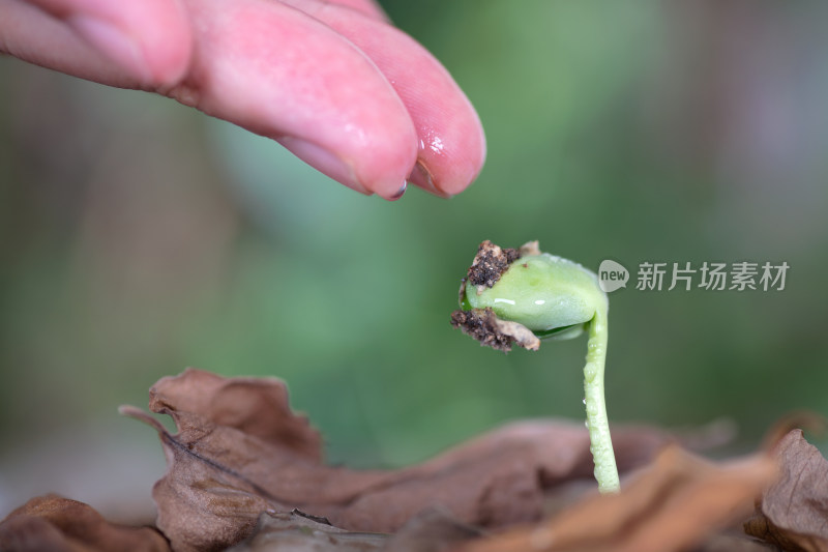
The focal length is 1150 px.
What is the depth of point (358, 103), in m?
0.14
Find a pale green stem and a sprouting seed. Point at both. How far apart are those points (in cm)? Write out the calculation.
Pale green stem: at (598, 406), depth ≈ 14.2 cm
Sprouting seed: at (538, 315), depth ≈ 14.2 cm
Gap across the image ≈ 1.3 cm
Depth gap = 14.2 - 14.2 = 0.0 cm
Total distance = √(gap across the image² + depth gap²) = √(1.3² + 0.0²) = 1.3 cm
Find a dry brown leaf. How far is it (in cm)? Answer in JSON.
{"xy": [288, 468], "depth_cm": 16.4}
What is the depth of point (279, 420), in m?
0.17
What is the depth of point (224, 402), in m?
0.16
